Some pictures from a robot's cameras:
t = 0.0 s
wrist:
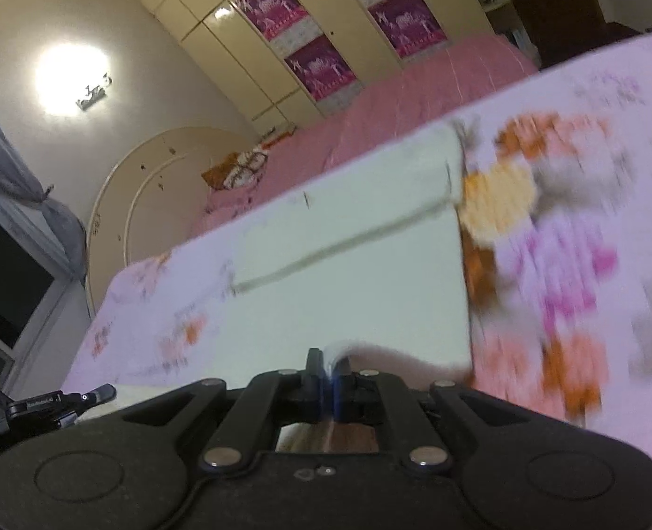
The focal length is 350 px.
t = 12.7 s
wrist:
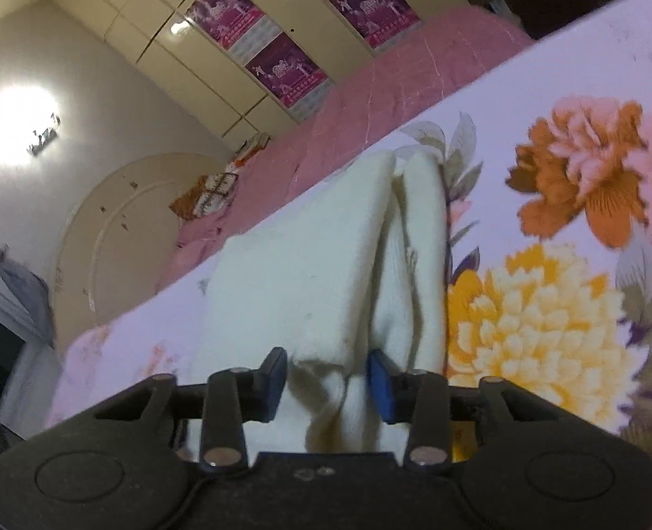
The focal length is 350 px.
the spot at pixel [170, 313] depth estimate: 1.6 feet
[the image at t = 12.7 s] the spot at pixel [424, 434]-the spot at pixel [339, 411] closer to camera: the spot at pixel [424, 434]
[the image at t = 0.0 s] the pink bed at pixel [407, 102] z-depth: 4.7 feet
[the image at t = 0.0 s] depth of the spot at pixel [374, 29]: 6.8 feet
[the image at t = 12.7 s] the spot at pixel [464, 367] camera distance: 0.5 feet
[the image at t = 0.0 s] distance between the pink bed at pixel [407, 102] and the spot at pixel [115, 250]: 5.1 feet
